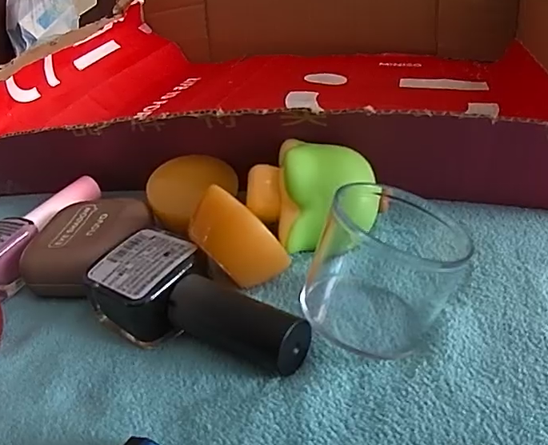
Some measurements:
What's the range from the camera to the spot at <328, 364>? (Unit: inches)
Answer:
5.1
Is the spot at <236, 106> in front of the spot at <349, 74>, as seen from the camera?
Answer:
Yes
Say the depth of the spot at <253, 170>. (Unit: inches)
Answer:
7.2
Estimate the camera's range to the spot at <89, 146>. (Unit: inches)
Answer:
8.9
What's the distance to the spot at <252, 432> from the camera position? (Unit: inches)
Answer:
4.4
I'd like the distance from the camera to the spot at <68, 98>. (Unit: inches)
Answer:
13.5
